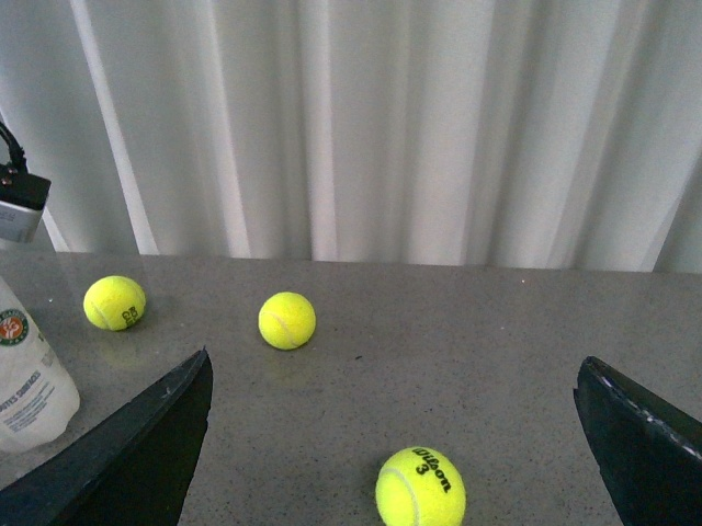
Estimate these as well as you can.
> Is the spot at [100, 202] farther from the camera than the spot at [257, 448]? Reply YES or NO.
YES
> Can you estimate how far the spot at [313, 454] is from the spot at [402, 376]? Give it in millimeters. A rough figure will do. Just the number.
136
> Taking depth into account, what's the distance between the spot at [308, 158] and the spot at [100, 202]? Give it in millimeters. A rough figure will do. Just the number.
351
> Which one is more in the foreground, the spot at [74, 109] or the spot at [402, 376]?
spot at [402, 376]
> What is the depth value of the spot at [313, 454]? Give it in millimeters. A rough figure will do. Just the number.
399
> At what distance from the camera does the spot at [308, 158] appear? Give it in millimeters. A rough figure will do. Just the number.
633
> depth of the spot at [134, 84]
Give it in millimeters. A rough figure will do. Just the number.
573
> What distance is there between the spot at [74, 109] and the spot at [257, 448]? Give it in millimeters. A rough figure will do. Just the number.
543
